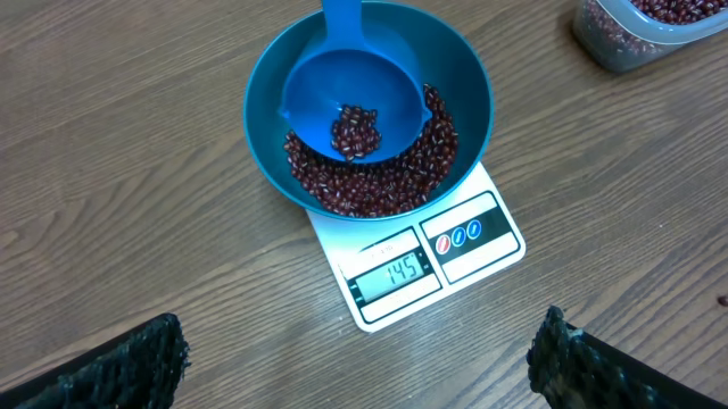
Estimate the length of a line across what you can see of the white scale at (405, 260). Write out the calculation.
Actual size ≈ 15.2 cm
Opposite edges: (335, 274), (501, 199)
Size in the image = sqrt((501 - 335)^2 + (274 - 199)^2) = 182 px
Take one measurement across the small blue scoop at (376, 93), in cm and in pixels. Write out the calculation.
Actual size ≈ 8.8 cm
Opposite edges: (299, 58), (429, 117)
Size in the image = sqrt((429 - 299)^2 + (117 - 58)^2) = 143 px
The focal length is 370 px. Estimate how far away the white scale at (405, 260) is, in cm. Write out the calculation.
Depth = focal length * actual size / size in the image = 370 * 15.2 / 182 = 30.9 cm
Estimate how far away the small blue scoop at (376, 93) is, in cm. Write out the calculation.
Depth = focal length * actual size / size in the image = 370 * 8.8 / 143 = 22.8 cm
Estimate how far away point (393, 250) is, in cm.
30.0
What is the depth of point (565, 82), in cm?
36.3
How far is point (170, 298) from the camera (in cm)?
31.3
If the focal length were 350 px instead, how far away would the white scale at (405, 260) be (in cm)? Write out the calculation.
Depth = focal length * actual size / size in the image = 350 * 15.2 / 182 = 29.2 cm
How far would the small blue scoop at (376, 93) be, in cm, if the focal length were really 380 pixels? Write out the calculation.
Depth = focal length * actual size / size in the image = 380 * 8.8 / 143 = 23.4 cm
